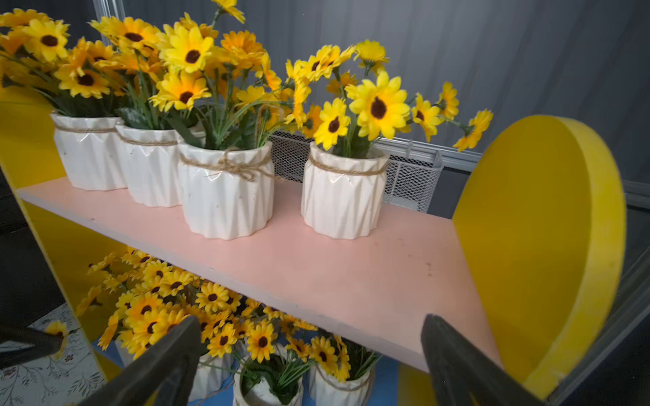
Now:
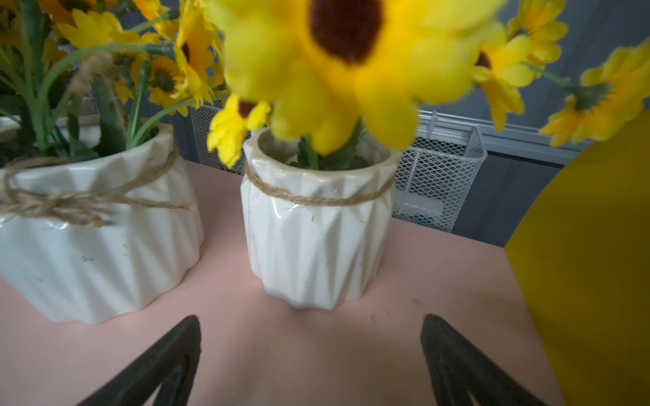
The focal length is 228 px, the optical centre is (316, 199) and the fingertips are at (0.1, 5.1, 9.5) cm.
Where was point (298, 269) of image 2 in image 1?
[338, 211]
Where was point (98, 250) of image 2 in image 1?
[245, 194]
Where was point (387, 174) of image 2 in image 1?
[383, 162]
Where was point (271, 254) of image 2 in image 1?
[324, 204]
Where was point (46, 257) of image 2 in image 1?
[222, 196]
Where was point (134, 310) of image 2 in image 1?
[247, 235]
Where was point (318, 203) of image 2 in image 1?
[352, 173]
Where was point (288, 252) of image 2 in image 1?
[334, 201]
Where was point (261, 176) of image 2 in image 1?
[323, 161]
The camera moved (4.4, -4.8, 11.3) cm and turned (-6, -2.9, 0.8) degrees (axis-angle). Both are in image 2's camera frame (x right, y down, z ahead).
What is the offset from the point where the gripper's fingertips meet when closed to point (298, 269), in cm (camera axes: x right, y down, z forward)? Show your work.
In image 1: (338, 211)
Lens distortion: small
With the camera's turn undone = (338, 211) rotated by (6, 2.9, -0.8) degrees = (350, 187)
Shift in y = 187 - 269 = -82 px
Pixels from centre = 187 - 199 = -12 px
Depth = (focal length * move down - pixels from centre * move ahead) / shift = (228 * (-4.8) - (-12) * 11.3) / (-82) = (-1094.4 - (-135.6)) / (-82) = -958.8 / (-82) = 11.7 cm
Right of the camera ≈ -0.9 cm
Down from the camera ≈ 3.3 cm
Offset = (right, down, depth) - fingertips = (-0.9, 3.3, 11.7) - (0.1, 5.1, 9.5) = (-1.0, -1.8, 2.2) cm
Is that point where the fingertips would close? no
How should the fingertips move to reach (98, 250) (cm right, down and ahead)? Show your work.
In image 1: (245, 194)
Lens distortion: small
With the camera's turn undone = (245, 194) rotated by (6, 2.9, -0.8) degrees = (257, 171)
Shift in x = 257 - 98 = 159 px
Pixels from centre = 257 - 316 = -59 px
Depth = (focal length * move right - pixels from centre * move ahead) / shift = (228 * 4.4 - (-59) * 11.3) / 159 = (1003.2 - (-666.7)) / 159 = 1669.9 / 159 = 10.5 cm
Right of the camera ≈ -10.0 cm
Down from the camera ≈ 2.2 cm
Offset = (right, down, depth) - fingertips = (-10.0, 2.2, 10.5) - (0.1, 5.1, 9.5) = (-10.1, -2.9, 1.0) cm
Is that point where the fingertips would close? no
